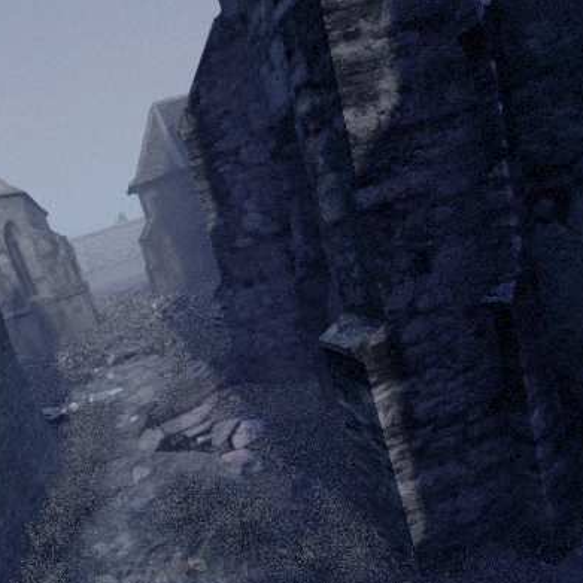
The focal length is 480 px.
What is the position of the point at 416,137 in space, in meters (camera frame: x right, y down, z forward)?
(0.80, -1.00, 3.43)

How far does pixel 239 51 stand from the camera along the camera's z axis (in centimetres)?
735

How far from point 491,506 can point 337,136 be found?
304 centimetres

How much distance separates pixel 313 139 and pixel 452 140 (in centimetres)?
94

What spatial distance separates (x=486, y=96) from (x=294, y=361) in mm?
5599

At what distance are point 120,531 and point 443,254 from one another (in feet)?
16.1

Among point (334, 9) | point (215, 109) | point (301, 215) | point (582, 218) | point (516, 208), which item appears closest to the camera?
point (334, 9)

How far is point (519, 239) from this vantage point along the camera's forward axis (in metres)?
3.70

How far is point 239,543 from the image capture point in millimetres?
4774

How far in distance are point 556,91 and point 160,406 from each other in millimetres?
8001

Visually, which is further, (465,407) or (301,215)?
(301,215)

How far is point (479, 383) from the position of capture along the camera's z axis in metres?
3.75

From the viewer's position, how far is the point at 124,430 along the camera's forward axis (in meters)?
8.88

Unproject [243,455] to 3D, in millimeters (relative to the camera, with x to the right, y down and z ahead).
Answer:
(-716, 2405, 6753)

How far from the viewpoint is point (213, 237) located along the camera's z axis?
8213mm

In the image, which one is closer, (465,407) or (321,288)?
(465,407)

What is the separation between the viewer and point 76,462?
24.3 ft

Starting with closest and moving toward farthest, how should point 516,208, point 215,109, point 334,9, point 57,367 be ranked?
point 334,9
point 516,208
point 215,109
point 57,367

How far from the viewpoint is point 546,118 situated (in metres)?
3.43

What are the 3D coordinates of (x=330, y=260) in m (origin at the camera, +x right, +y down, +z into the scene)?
(0.49, -0.41, 6.87)

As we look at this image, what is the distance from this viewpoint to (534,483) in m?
3.87

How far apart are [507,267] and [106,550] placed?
519 centimetres

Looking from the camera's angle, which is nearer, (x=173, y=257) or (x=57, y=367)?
(x=57, y=367)
